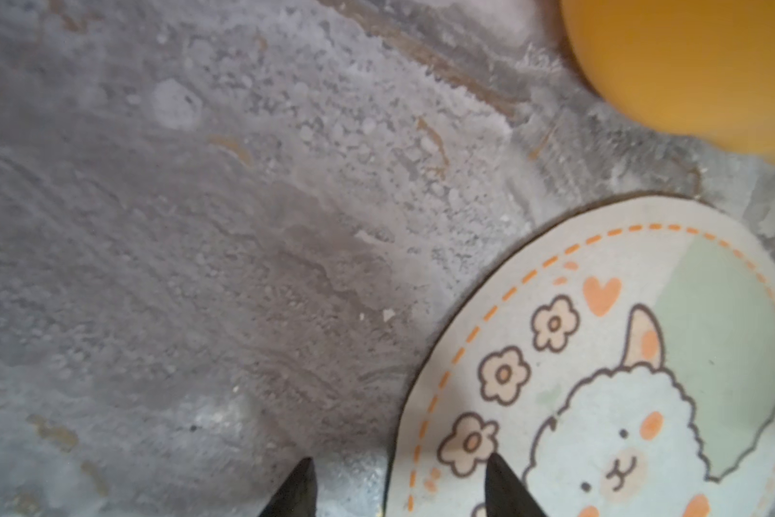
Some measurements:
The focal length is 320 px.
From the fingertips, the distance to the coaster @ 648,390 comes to 9.4 centimeters.
